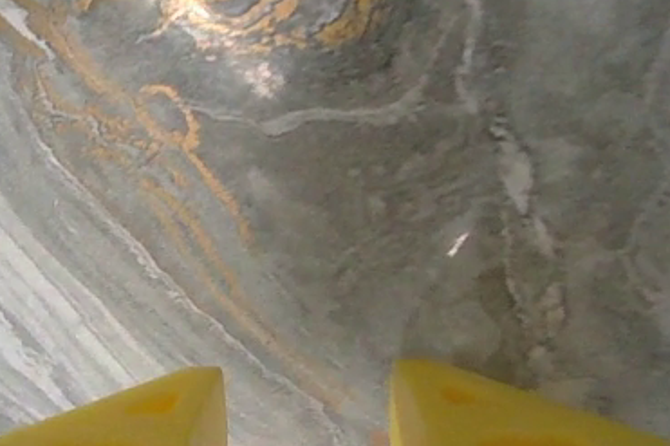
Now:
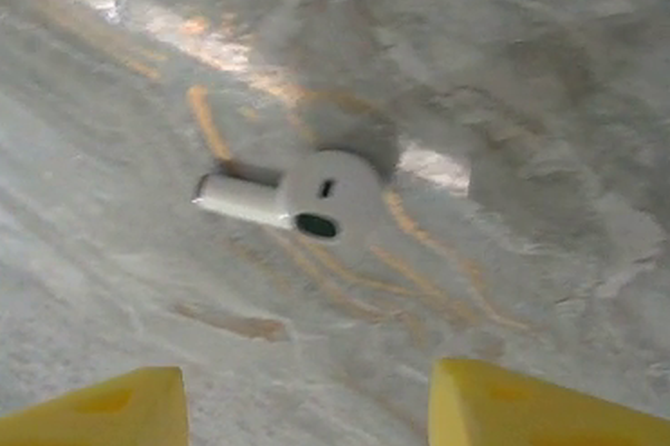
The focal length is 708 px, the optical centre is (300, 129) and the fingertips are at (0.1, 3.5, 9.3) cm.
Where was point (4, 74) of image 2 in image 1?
[153, 338]
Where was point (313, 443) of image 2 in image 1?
out of view
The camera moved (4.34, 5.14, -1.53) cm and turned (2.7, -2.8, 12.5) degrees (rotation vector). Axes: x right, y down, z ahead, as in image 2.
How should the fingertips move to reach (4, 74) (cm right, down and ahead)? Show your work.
Same point in image 1: (153, 338)
Lens distortion: small
With the camera's turn undone = (153, 338) rotated by (-2.7, 2.8, -12.5) degrees = (239, 396)
Disparity in y = 396 - 74 = 322 px
Pixels from centre = 396 - 129 = 267 px
Depth = (focal length * move down - pixels from centre * move ahead) / disparity = (708 * 5.14 - 267 * (-1.53)) / 322 = (3639.12 - (-408.51)) / 322 = 4047.63 / 322 = 12.6 cm
Right of the camera = (x - centre x) * depth / focal length = (4 - 300) * 12.6 / 708 = -5.3 cm
Down from the camera = (y - centre y) * depth / focal length = (74 - 129) * 12.6 / 708 = -1.0 cm
From the fingertips = (right, down, depth) - fingertips = (-5.3, -1.0, 12.6) - (0.1, 3.5, 9.3) = (-5.4, -4.5, 3.3) cm
Would closing now pinch that exact spot? no
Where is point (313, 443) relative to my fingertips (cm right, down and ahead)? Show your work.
Same point in image 1: out of view, so can't triangulate
Depth: about 14.7 cm
Right of the camera = (x - centre x) * depth / focal length = (313 - 300) * 14.7 / 708 = 0.3 cm
Down from the camera = (y - centre y) * depth / focal length = (443 - 129) * 14.7 / 708 = 6.5 cm
From the fingertips = (right, down, depth) - fingertips = (0.3, 6.5, 14.7) - (0.1, 3.5, 9.3) = (0.2, 3.0, 5.4) cm
Would closing now pinch that exact spot? no
